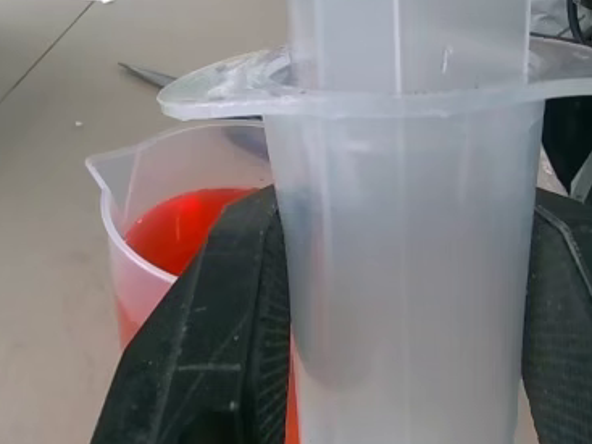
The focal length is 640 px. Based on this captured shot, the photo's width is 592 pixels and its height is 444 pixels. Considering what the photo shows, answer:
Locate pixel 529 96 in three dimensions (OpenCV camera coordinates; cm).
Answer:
(2.7, -1.5, 7.1)

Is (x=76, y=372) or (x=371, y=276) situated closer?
(x=371, y=276)

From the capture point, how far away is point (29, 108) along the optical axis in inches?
16.73

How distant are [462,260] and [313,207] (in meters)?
0.019

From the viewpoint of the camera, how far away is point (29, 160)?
1.261ft

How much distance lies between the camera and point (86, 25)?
0.517 meters

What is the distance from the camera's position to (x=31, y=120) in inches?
16.37

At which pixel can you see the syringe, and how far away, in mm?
[402,199], 73 mm

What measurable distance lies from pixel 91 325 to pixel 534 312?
24.6 cm

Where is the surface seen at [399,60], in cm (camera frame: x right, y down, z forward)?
(1.2, -1.8, 7.0)

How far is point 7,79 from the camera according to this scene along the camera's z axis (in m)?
0.446

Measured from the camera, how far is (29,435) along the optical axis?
0.252m

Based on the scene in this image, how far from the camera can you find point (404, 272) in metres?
0.077

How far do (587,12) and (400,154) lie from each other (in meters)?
0.255

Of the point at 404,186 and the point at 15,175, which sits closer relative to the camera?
the point at 404,186

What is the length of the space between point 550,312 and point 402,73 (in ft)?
0.115

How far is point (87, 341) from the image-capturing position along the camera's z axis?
287 millimetres

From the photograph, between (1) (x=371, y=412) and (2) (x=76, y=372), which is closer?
(1) (x=371, y=412)
